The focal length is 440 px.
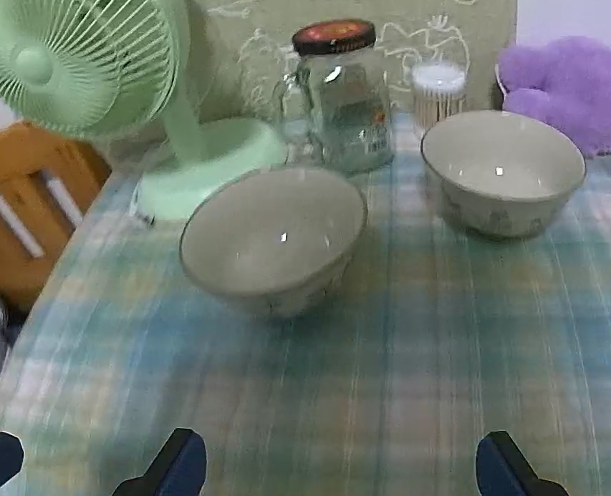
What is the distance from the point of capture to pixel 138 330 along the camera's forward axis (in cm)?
33.7

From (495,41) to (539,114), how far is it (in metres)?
0.106

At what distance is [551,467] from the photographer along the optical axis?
7.83 inches

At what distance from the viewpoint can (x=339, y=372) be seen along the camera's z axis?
274 millimetres

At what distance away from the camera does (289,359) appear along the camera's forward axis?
0.289 m

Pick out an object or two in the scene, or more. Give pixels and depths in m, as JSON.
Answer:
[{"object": "wider bowl", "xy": [272, 240], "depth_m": 0.334}, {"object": "smaller bowl", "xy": [501, 180], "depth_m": 0.342}]

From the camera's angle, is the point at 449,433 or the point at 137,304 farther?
the point at 137,304

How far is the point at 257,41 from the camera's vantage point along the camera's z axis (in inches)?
18.36

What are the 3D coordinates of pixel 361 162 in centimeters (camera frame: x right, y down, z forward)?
(5.1, -8.1, 40.8)

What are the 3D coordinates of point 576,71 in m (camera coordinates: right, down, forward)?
(0.260, -0.189, 0.356)

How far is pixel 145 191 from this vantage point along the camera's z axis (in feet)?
1.490

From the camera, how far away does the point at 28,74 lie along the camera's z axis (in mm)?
273

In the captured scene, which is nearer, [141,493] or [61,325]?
[141,493]

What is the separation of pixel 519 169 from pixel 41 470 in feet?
1.479

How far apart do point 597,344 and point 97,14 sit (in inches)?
15.77

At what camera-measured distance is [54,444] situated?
0.274 metres

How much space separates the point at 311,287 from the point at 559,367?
0.168 metres

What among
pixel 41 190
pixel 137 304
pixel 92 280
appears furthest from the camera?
pixel 41 190
